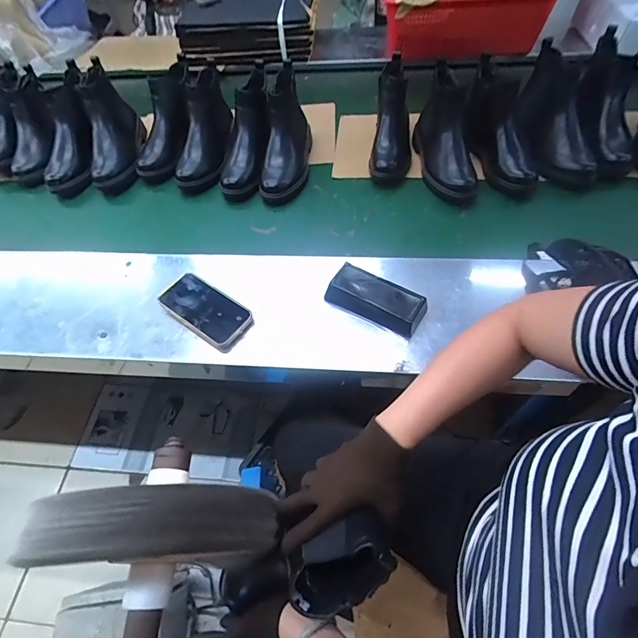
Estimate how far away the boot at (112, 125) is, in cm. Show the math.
Edge pixels: (96, 57), (118, 194)
True span across the view ≈ 32.0 cm
Span in pixels = √((118 − 96)² + (194 − 57)²) = 139 px
Focal length ≈ 390 px
Depth = focal length × true span ÷ span in pixels = 390 × 32.0 ÷ 139 = 89.8 cm
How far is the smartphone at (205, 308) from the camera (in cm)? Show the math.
Edge pixels: (171, 285), (242, 336)
True span across the view ≈ 14.9 cm
Span in pixels = √((242 − 171)² + (336 − 285)²) = 87 px
Depth = focal length × true span ÷ span in pixels = 390 × 14.9 ÷ 87 = 66.8 cm
